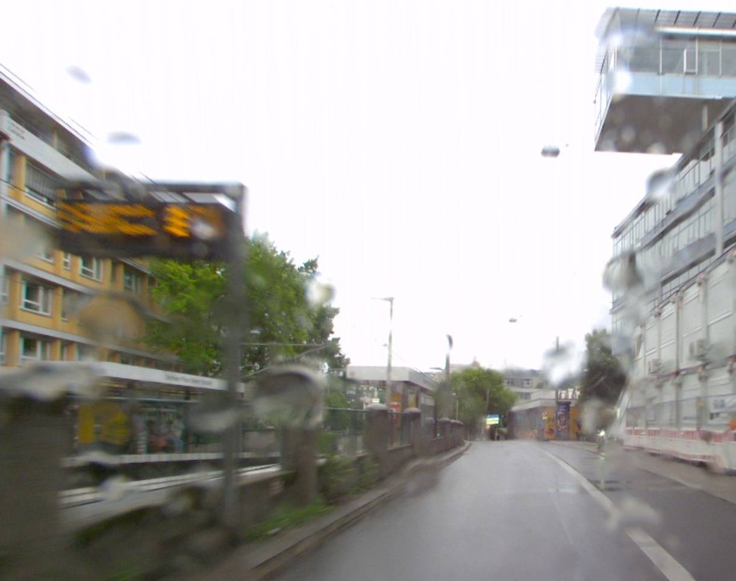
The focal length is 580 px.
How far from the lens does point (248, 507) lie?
22.0ft

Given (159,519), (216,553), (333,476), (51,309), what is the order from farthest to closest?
(51,309) > (333,476) > (216,553) > (159,519)

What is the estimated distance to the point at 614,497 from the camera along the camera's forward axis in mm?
8587

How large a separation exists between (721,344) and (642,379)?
927 centimetres

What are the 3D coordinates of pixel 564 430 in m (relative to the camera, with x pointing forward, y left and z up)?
(57.23, -20.21, -14.16)

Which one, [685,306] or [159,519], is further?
[685,306]

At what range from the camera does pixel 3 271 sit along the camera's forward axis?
39.8 m

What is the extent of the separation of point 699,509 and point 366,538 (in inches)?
195

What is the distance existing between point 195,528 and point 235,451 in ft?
2.87

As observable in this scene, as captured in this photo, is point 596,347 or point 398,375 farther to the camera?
point 596,347

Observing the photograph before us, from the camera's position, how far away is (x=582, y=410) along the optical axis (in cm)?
5722

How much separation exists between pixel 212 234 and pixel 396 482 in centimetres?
714

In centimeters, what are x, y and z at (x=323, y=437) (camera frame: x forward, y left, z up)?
(880, 63, -213)

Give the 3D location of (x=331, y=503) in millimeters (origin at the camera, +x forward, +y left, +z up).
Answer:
(8950, 555, -3183)

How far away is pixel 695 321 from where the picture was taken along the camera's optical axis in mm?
16300

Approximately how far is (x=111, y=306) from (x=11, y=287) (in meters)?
9.71

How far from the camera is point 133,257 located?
7080 millimetres

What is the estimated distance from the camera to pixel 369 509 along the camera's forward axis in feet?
30.4

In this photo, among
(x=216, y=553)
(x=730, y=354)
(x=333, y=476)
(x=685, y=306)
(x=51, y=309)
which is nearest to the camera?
(x=216, y=553)

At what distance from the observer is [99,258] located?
722 centimetres

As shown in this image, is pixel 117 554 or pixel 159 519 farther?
pixel 159 519

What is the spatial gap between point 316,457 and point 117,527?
12.7 ft

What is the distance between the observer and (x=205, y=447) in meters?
6.18
